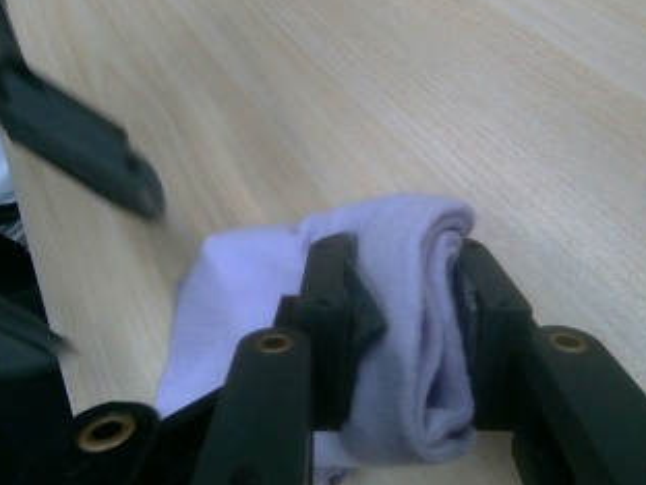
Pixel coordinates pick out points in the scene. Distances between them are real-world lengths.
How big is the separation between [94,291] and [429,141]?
0.431ft

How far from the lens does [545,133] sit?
0.398ft

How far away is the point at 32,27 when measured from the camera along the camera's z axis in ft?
0.863

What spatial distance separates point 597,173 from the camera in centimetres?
11.2

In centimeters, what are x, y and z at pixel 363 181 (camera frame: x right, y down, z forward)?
(1.3, -1.9, 14.0)

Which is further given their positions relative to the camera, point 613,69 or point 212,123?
point 212,123

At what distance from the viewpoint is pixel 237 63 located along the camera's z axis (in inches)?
7.22

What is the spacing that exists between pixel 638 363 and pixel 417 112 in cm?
9.1

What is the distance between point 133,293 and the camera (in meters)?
0.163

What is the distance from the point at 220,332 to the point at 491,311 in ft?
0.206

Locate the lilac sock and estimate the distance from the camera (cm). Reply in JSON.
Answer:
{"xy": [400, 334], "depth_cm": 7.3}

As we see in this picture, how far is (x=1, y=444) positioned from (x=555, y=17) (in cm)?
31.7

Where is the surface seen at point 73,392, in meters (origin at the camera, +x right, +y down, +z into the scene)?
(-0.085, 0.051, 0.158)

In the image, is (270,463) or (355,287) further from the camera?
(355,287)

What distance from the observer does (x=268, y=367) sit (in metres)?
0.061

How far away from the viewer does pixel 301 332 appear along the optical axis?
0.227 feet

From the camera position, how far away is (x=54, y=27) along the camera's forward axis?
253 mm
